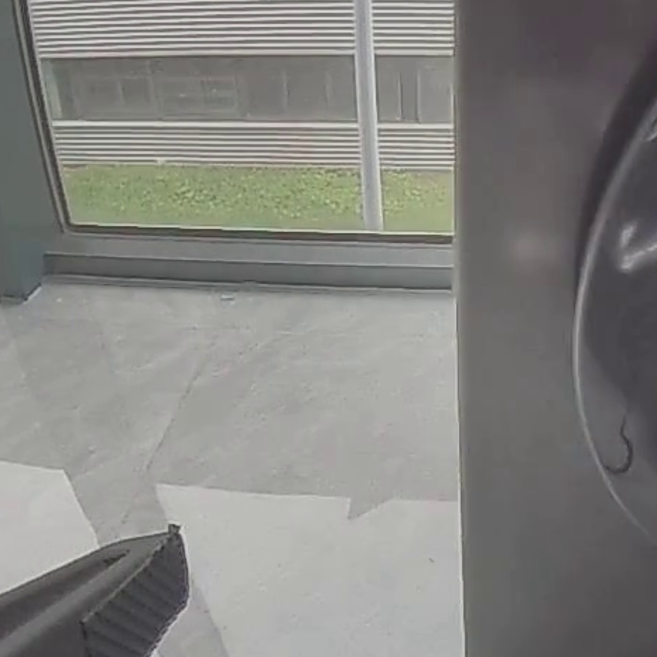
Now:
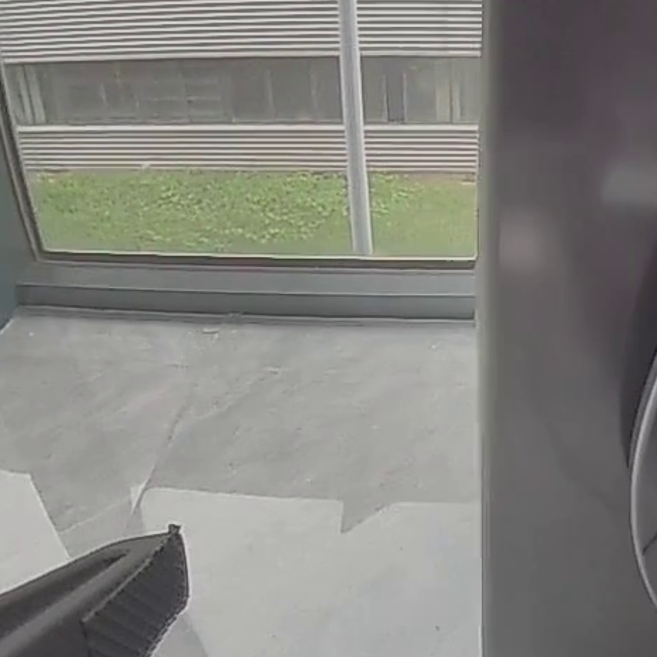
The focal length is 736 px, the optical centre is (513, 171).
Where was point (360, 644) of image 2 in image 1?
[360, 576]
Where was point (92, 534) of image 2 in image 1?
[113, 477]
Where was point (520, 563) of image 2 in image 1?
[493, 454]
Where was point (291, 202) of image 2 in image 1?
[305, 178]
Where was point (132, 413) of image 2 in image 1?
[152, 370]
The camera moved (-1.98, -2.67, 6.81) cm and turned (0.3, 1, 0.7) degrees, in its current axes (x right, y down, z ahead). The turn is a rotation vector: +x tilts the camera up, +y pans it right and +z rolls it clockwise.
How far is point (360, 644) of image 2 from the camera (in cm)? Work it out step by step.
In image 1: (360, 576)
Lens distortion: too large to triangulate
Estimated depth ~ 61.4 cm
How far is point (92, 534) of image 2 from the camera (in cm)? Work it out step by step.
In image 1: (113, 477)
Lens distortion: too large to triangulate
Estimated depth ~ 69.9 cm
